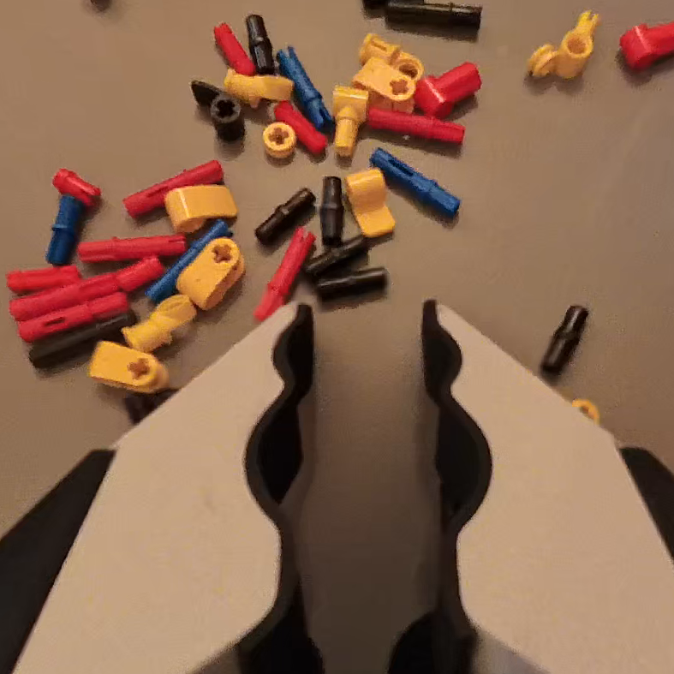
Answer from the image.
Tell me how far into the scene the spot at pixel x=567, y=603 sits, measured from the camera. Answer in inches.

2.7

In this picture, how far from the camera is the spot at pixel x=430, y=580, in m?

0.141

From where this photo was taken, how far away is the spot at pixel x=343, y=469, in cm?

14.8

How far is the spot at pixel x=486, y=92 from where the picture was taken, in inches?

6.9

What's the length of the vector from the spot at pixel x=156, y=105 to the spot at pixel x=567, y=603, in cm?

15.1

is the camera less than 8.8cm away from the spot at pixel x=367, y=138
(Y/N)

N

